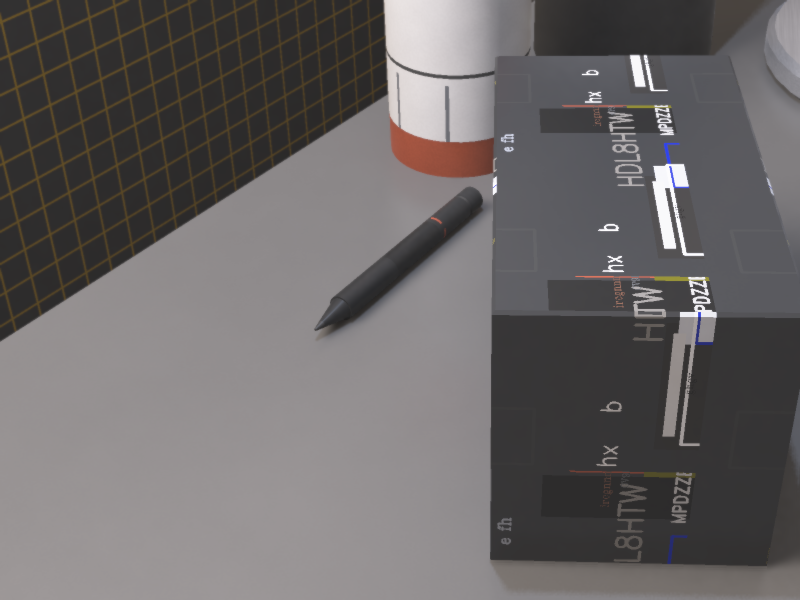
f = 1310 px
Ranking the box seen at (636,315) and the pen seen at (400,257) by distance from the camera, which comes out farther?
=> pen
Where along the depth axis is pixel (573,159), counting from the camera, in m? Number only.
=> 0.337
Tell me the distance from the viewpoint to pixel (563,526). Answer in m. Number only.
=> 0.322
If I'm looking through this camera, how far away is pixel (688,411), in m? Number only.
=> 0.298
Which is further off, pixel (17,454) or pixel (463,151)?
=> pixel (463,151)
How far apart are the box seen at (636,315) and the pen seen at (400,257) in real space, point to point, in m? Number only.
=> 0.156
Is the separation between pixel (465,141) and the camera under 0.8 m?
=> Yes.
Estimate the camera's range to pixel (488,155). Answer in m. Number only.
=> 0.482
